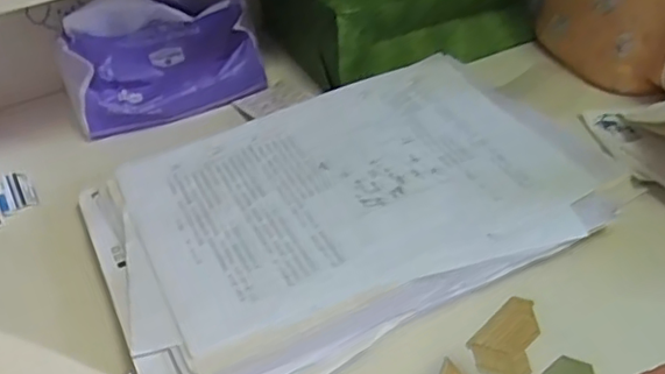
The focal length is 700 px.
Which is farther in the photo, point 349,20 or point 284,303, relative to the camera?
point 349,20

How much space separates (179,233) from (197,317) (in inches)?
2.88

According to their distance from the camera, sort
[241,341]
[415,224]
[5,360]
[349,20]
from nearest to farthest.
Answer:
[5,360]
[241,341]
[415,224]
[349,20]

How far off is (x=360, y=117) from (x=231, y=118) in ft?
0.385

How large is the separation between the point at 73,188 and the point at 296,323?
23.2 centimetres

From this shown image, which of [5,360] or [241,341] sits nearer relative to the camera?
[5,360]

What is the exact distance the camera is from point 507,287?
0.410 meters

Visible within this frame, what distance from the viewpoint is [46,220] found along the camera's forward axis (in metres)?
0.493

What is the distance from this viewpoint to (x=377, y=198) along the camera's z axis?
44.8cm

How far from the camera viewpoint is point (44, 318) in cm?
42.5

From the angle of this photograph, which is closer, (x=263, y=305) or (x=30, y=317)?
(x=263, y=305)

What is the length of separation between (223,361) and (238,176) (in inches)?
6.02

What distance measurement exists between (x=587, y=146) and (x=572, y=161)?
0.049 m

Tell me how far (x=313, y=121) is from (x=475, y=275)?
17.9 cm

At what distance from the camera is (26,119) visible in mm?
602

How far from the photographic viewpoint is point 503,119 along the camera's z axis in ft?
1.639

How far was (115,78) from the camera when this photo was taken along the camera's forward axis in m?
0.559

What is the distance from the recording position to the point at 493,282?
0.409m

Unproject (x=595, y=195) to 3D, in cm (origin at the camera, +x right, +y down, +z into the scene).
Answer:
(16.6, 0.5, 43.6)

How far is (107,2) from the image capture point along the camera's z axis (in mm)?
565

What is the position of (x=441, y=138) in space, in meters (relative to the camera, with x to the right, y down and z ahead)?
(0.077, -0.034, 0.490)

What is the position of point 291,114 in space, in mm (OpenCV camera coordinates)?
(-30, -54, 524)

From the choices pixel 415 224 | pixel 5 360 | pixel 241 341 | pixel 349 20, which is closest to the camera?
pixel 5 360
